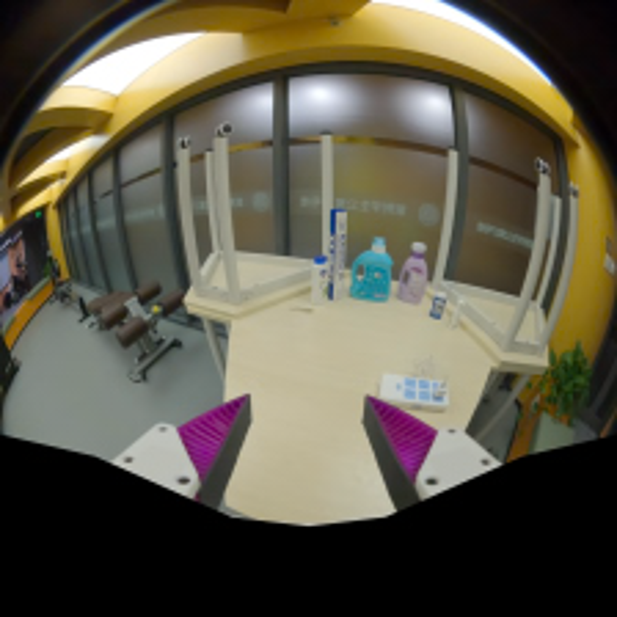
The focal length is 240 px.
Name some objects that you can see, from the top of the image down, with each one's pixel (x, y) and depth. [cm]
white blue box: [337, 257]; 96.2 cm
white bottle: [320, 263]; 94.8 cm
blue detergent bottle: [373, 271]; 100.3 cm
purple detergent bottle: [411, 287]; 100.8 cm
brown exercise bench: [136, 326]; 121.1 cm
white blue box: [398, 389]; 58.9 cm

